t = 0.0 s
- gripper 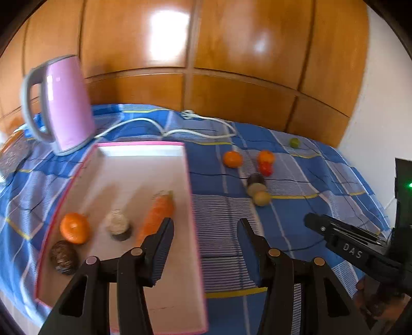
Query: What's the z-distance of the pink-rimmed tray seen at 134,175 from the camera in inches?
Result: 10.0 inches
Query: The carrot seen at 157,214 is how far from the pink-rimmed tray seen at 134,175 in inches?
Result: 4.4 inches
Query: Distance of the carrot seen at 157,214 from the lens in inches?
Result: 7.0 inches
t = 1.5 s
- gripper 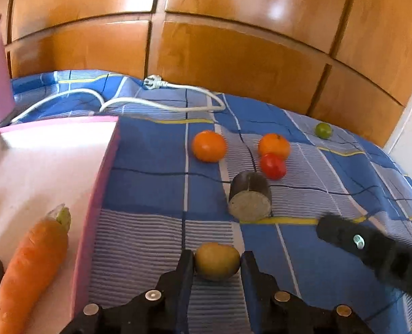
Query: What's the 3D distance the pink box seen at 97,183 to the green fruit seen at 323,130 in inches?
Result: 14.8 inches
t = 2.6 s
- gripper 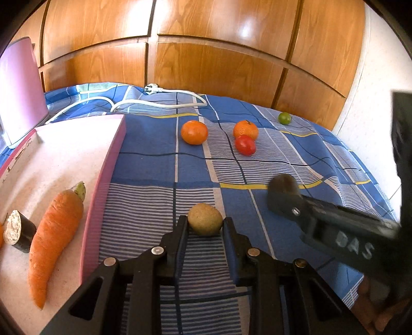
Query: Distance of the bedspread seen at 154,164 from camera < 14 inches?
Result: Yes
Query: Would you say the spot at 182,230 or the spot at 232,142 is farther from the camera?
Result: The spot at 232,142
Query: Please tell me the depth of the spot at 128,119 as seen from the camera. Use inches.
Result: 8.9 inches
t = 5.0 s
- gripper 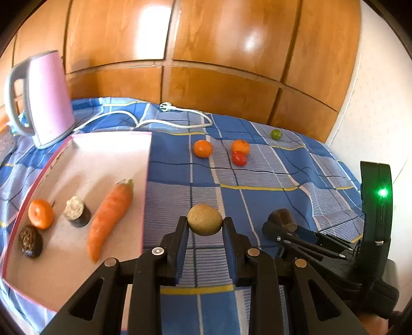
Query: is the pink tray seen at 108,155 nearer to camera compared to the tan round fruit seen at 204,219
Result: No
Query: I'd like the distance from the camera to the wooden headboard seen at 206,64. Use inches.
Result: 15.1 inches
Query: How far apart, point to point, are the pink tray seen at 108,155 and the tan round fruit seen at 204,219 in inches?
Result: 9.4 inches
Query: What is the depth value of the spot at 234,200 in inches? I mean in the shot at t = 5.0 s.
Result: 9.1 inches
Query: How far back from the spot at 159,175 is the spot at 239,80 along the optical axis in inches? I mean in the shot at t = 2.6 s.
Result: 8.6 inches
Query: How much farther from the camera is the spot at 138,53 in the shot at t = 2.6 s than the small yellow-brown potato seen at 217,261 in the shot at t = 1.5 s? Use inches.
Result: 6.8 inches
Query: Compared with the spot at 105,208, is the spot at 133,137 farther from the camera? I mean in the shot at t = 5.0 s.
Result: Yes
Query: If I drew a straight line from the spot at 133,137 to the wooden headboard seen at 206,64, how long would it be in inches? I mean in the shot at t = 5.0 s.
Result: 12.6 inches
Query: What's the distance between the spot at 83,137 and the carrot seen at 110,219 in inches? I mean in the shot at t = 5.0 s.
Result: 8.5 inches
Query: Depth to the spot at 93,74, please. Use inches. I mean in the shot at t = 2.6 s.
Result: 11.1 inches
